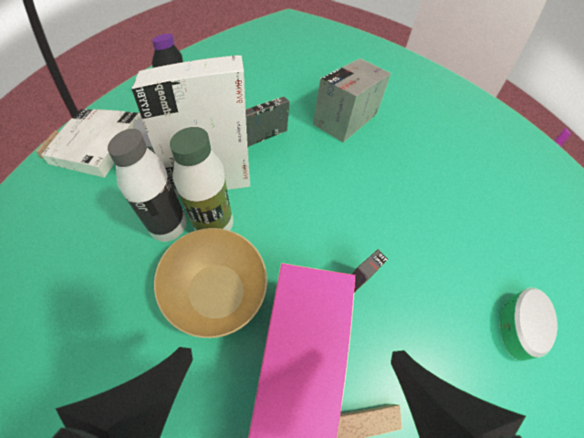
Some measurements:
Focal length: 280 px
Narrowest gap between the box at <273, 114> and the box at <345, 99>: 1.6 in
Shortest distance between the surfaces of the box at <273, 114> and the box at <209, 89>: 1.3 in
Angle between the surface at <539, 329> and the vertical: 90°
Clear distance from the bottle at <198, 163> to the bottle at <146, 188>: 0.3 in
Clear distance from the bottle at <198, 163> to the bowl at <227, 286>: 0.3 in
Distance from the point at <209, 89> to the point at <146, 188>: 3.7 in
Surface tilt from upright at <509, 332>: 0°
